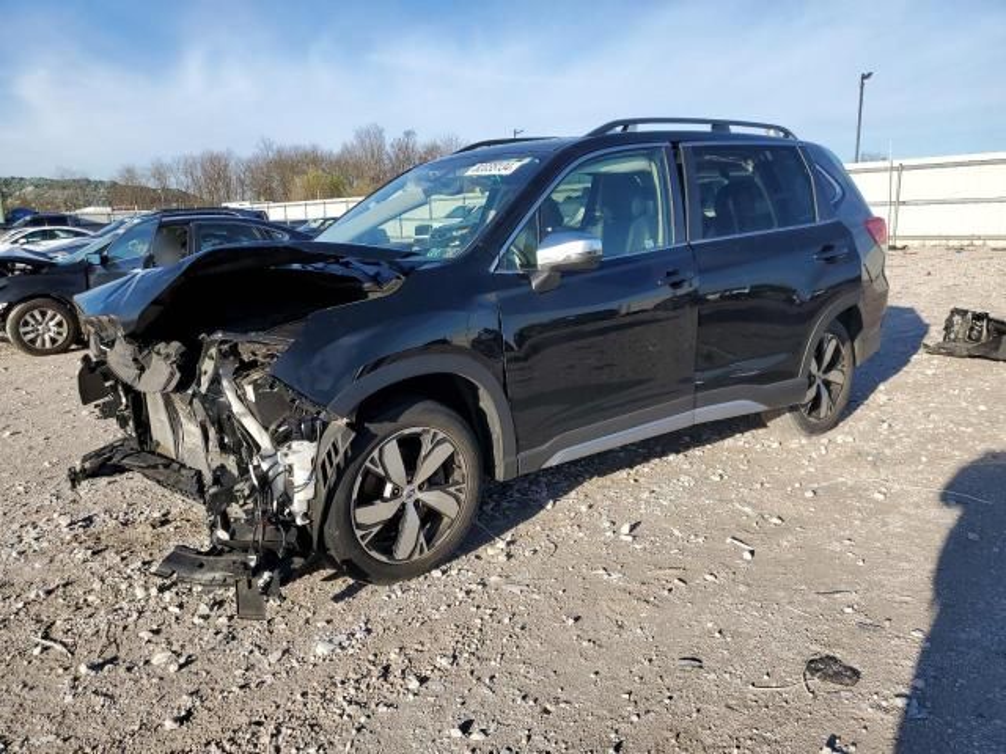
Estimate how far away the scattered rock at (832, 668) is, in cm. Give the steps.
Endpoints: (805, 664), (861, 675)
Physical size ≈ 21.0 cm
Apparent size = √((861 - 805)² + (675 - 664)²) = 57 px
Focal length ≈ 750 px
Distance from the camera = focal length · physical size / apparent size = 750 · 21.0 / 57 = 276.3 cm
